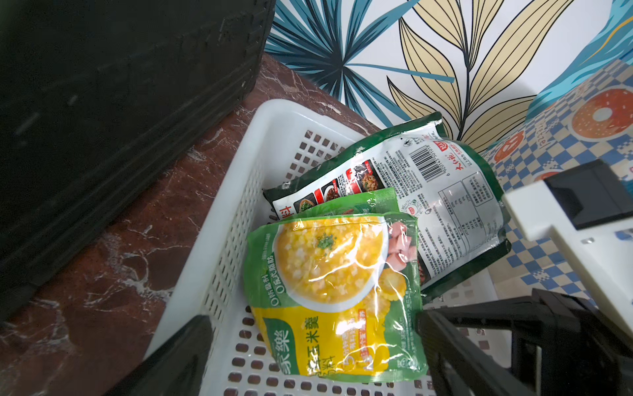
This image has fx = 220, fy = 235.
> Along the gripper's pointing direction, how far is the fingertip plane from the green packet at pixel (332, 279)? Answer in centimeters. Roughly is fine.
7 centimeters
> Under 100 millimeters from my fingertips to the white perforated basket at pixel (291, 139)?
no
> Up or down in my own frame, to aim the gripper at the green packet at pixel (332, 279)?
down
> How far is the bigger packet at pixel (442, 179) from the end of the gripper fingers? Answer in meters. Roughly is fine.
0.18 meters
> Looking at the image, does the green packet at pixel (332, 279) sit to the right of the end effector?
yes
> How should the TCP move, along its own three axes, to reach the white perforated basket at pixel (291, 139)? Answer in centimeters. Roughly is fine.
left by 3 centimeters, up by 3 centimeters and forward by 17 centimeters
